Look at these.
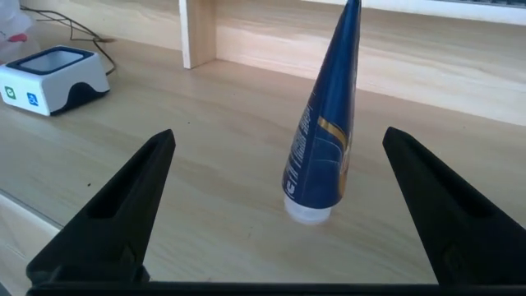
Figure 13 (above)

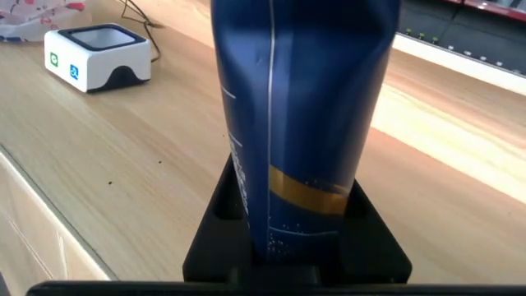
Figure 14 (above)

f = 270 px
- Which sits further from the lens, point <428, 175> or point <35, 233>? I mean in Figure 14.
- point <428, 175>
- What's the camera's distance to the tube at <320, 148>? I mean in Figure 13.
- 18.5 centimeters
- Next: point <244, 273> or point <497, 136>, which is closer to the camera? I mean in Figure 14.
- point <244, 273>
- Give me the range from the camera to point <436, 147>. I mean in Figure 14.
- 46.6 centimeters
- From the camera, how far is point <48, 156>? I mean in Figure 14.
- 26.2 centimeters
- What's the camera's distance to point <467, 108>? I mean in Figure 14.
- 42.3 centimeters
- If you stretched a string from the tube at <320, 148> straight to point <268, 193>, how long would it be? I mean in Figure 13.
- 11.1 centimeters
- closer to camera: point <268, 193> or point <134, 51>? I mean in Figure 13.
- point <268, 193>
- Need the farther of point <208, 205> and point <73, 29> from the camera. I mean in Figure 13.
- point <73, 29>
